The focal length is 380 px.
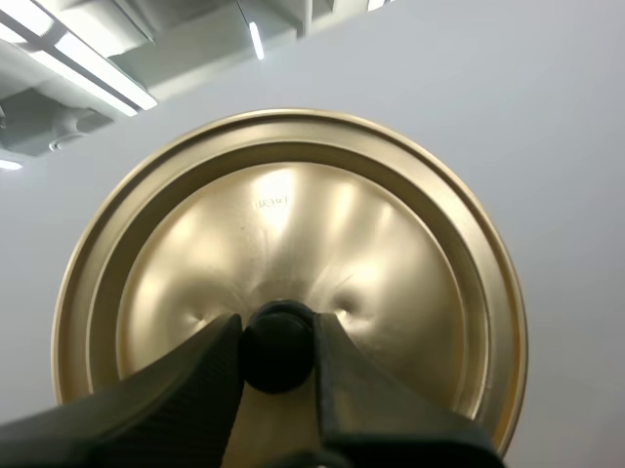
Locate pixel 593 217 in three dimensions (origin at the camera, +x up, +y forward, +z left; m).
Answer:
(0.017, 0.413, -0.301)

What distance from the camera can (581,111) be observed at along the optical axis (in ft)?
1.359

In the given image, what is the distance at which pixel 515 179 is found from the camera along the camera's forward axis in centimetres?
40.9

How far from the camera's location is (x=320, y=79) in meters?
0.425

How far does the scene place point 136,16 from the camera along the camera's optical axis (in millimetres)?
803

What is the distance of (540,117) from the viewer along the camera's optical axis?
0.411 metres

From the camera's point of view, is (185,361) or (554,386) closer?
(185,361)

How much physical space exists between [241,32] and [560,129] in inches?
30.87

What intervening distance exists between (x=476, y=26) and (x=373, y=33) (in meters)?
0.112

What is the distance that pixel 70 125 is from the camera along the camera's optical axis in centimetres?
103.2

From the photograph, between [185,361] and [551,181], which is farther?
[551,181]

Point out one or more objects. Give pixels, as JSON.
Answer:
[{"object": "gold lid", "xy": [294, 224]}]

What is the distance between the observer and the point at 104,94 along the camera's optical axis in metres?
0.946

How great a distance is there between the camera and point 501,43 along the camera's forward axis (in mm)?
414

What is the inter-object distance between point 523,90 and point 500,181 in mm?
105

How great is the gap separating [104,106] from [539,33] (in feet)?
3.275

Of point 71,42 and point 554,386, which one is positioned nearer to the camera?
point 554,386

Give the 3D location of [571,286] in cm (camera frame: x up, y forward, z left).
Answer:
(-5.8, 41.2, -27.6)
